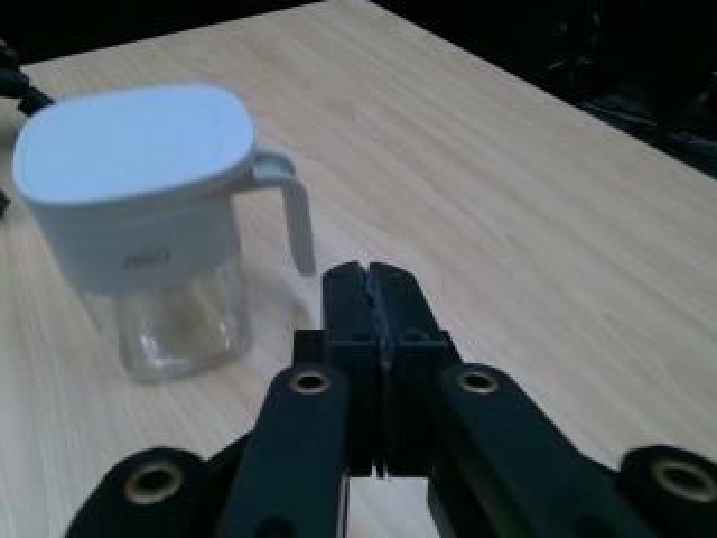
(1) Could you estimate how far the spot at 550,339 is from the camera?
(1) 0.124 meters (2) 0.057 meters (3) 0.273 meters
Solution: (3) 0.273 meters
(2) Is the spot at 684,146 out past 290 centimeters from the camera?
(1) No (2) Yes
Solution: (1) No
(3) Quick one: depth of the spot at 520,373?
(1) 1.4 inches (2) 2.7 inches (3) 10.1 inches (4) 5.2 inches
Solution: (3) 10.1 inches
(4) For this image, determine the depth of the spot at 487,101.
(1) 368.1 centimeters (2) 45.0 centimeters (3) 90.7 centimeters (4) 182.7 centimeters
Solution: (2) 45.0 centimeters
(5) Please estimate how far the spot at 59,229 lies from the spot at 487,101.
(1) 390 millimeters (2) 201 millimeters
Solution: (1) 390 millimeters
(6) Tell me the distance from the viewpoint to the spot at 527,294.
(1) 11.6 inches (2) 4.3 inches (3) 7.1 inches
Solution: (1) 11.6 inches
